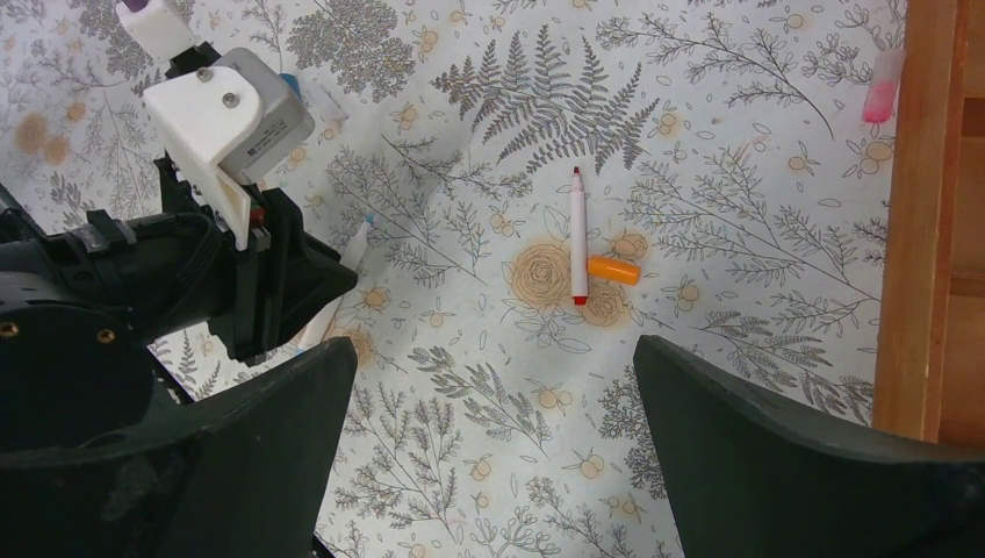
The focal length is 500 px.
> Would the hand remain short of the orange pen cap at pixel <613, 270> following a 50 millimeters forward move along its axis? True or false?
True.
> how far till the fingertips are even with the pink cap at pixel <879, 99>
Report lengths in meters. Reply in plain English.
Measured along the approach axis, the fingertips are short of the pink cap at pixel <879, 99> by 0.178 meters.
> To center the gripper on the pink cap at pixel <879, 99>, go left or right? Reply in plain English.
The pink cap at pixel <879, 99> is positioned to the gripper's right.
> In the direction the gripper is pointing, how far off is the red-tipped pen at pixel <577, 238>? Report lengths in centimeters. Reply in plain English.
Looking down the gripper's axis, the fingertips are behind the red-tipped pen at pixel <577, 238> by 14.0 centimeters.
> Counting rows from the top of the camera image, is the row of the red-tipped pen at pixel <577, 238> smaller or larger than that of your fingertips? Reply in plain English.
The row number is smaller for the red-tipped pen at pixel <577, 238>.
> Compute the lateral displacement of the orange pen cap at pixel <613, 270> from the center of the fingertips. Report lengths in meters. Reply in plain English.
The left/right gap between the gripper fingers and the orange pen cap at pixel <613, 270> measures 0.071 meters to the right.
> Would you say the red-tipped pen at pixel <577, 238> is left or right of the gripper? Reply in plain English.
Aligning the TCP with the red-tipped pen at pixel <577, 238> requires a shift to the right.
